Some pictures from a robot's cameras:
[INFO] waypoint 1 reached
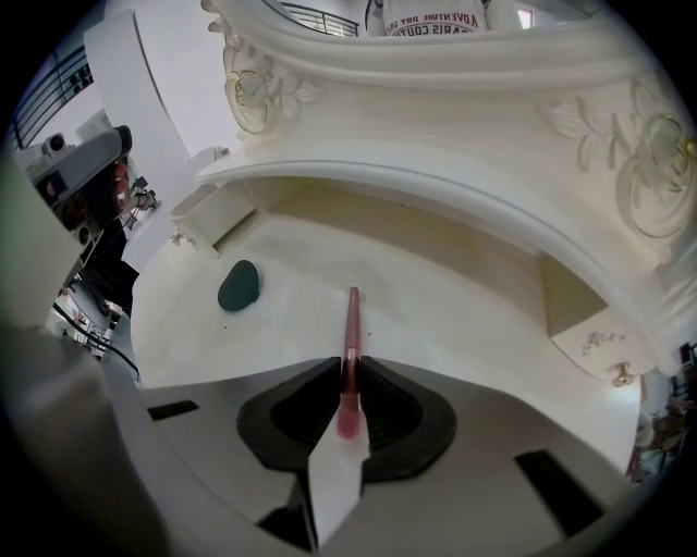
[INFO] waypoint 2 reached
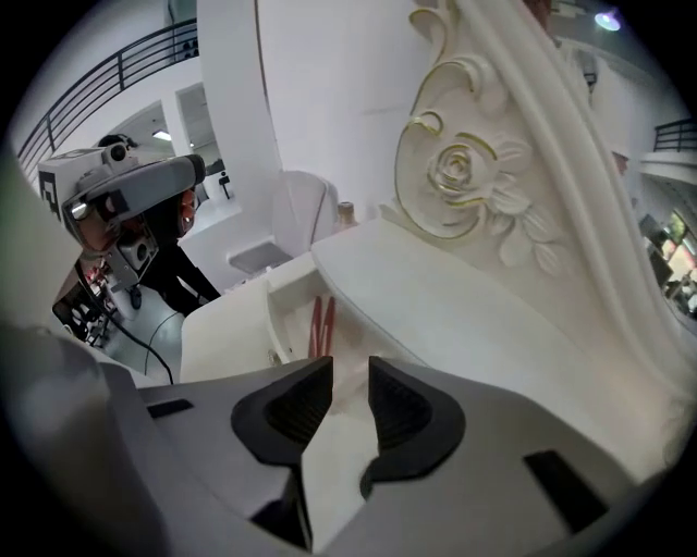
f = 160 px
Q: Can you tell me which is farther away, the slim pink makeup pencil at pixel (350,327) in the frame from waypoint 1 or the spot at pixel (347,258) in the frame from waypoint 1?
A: The spot at pixel (347,258) in the frame from waypoint 1
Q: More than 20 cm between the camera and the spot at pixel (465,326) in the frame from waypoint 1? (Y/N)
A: N
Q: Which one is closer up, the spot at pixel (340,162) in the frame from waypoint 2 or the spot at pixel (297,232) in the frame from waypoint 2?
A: The spot at pixel (340,162) in the frame from waypoint 2
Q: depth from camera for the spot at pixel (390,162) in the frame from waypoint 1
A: About 8.8 cm
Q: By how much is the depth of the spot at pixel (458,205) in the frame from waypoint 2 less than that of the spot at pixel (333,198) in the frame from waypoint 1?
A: 11.0 cm
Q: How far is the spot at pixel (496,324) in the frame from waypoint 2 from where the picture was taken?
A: About 11.5 cm
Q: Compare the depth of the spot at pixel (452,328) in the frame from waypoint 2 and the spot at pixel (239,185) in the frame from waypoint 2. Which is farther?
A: The spot at pixel (239,185) in the frame from waypoint 2
